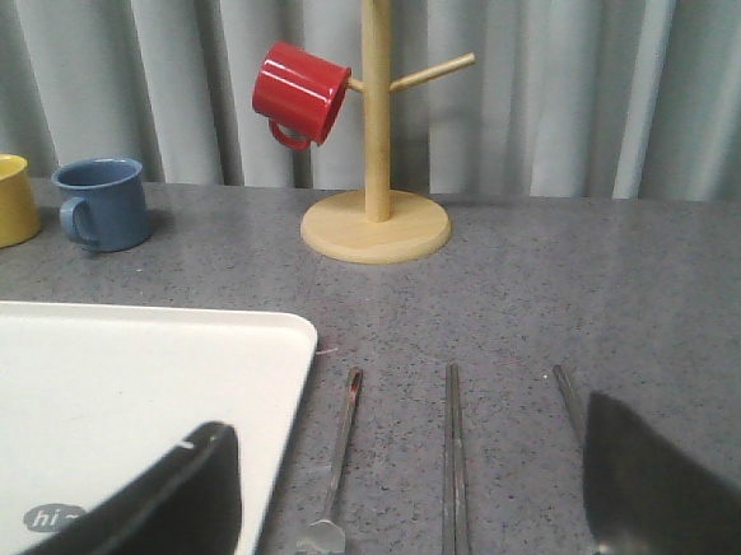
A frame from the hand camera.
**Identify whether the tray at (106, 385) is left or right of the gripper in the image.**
left

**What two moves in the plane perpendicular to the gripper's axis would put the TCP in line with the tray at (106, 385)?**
203 mm left / 136 mm down

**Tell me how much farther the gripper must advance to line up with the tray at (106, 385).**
about 273 mm

